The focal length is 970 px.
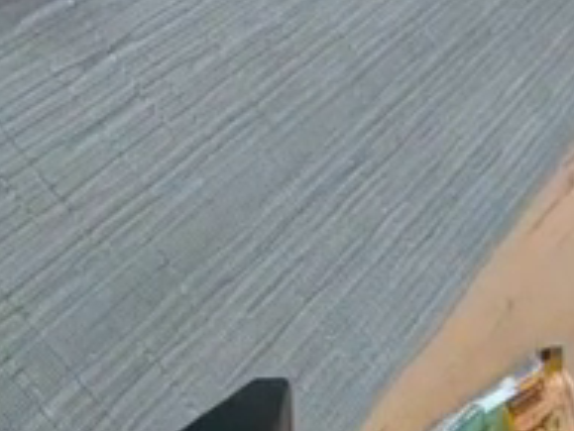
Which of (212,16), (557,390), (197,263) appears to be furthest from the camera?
(557,390)

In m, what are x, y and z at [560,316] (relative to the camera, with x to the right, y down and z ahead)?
(0.115, 0.042, 0.391)

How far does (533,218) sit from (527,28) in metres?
0.096

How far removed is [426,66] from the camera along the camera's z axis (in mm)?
386

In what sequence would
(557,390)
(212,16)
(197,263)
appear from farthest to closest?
(557,390)
(212,16)
(197,263)

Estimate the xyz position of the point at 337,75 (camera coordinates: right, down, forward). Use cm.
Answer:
(1.9, -5.1, 35.5)

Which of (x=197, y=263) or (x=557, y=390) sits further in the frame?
(x=557, y=390)

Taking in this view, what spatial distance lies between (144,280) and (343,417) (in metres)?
0.080

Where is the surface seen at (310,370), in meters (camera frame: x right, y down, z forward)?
(0.008, 0.050, 0.309)

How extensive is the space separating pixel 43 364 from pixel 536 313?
206 mm

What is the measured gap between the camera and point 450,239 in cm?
36.5

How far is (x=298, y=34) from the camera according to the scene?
350mm

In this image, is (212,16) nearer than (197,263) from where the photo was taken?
No

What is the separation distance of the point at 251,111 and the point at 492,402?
0.132 m

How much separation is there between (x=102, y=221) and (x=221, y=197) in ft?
0.137

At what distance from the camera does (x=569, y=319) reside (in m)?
0.395

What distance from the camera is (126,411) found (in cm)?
26.9

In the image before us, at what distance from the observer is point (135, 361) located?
27.4cm

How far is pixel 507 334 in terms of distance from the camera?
1.211ft

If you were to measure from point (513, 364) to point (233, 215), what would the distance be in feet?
0.431

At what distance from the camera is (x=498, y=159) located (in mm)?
397

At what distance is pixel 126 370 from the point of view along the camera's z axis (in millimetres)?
272
